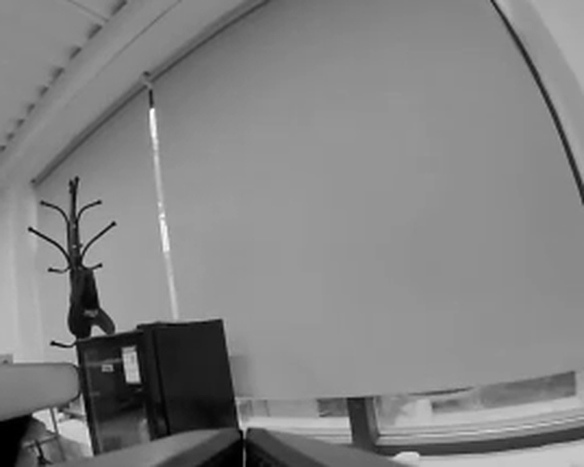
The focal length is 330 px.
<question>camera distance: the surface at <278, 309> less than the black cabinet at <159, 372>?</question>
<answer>No</answer>
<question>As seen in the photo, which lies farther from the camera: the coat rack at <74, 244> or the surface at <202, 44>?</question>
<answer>The surface at <202, 44></answer>
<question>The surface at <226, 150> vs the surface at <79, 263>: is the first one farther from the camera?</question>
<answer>Yes</answer>
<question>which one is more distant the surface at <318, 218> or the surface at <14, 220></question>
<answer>The surface at <14, 220></answer>
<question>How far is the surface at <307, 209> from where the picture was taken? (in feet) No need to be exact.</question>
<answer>4ft</answer>
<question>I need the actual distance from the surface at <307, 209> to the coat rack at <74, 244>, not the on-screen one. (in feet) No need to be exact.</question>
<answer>3ft</answer>
